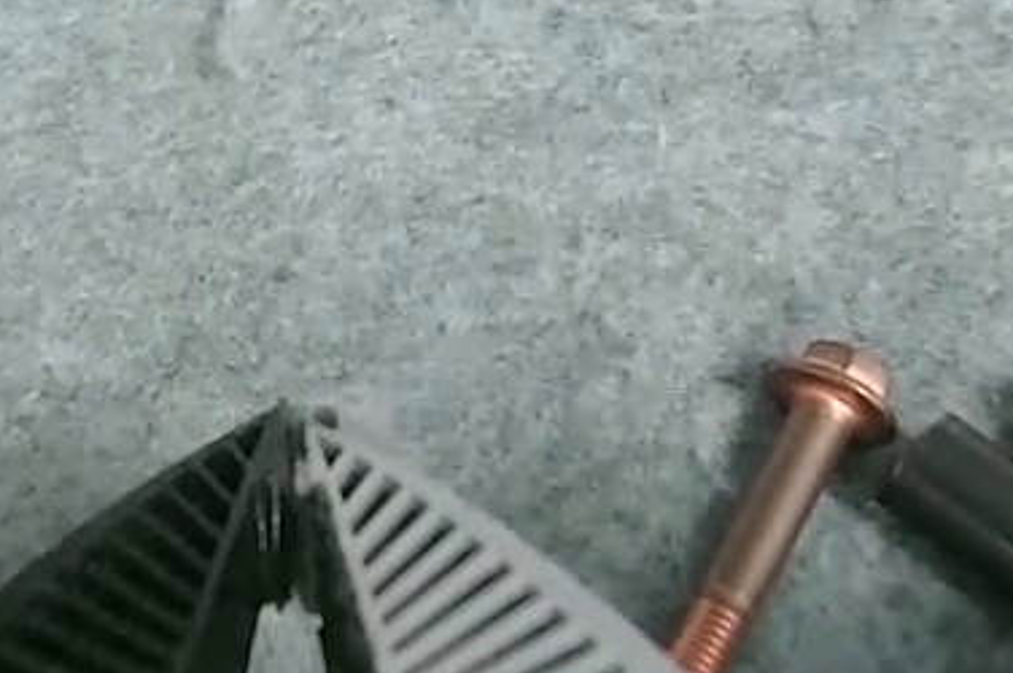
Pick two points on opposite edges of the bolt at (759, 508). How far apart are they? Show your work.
Actual span ≈ 5.0 cm
Endpoints: (685, 616), (867, 352)
Span in the image = √((867 − 685)² + (616 − 352)²) = 321 px
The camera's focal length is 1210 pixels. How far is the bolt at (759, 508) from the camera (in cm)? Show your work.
Distance from the camera = focal length × actual span / span in the image = 1210 × 5.0 / 321 = 18.8 cm
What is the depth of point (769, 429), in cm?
19.8
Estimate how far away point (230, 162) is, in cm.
25.2
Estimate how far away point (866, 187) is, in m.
0.226
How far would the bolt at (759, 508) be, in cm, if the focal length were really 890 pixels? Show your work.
Distance from the camera = focal length × actual span / span in the image = 890 × 5.0 / 321 = 13.9 cm
